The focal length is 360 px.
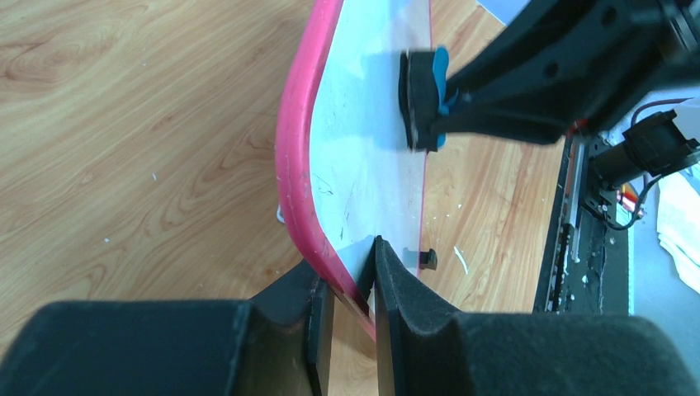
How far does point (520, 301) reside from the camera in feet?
1.373

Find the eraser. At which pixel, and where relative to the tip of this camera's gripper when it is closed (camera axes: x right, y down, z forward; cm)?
[423, 99], offset (4.0, -7.9, 6.2)

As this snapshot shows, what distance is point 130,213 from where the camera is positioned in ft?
0.935

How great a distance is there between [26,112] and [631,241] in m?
0.774

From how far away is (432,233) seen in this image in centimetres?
40.7

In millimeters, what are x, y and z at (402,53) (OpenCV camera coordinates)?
(27, -85, 204)

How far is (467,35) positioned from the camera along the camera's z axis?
629 millimetres

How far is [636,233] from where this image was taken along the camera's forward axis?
1.911 ft

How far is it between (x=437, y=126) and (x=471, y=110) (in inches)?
0.96

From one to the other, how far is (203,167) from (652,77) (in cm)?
32.3

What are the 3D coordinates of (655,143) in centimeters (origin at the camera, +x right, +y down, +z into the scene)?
(43.4, -8.4, 51.1)

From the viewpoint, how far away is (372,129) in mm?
143

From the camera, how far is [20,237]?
24.9 cm

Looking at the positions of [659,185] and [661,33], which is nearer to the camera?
[661,33]

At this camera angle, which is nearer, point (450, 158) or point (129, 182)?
point (129, 182)

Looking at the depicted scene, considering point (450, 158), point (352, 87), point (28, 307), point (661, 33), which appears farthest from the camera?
point (450, 158)

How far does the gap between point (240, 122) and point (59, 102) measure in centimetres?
14.8

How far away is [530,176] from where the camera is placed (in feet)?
1.742
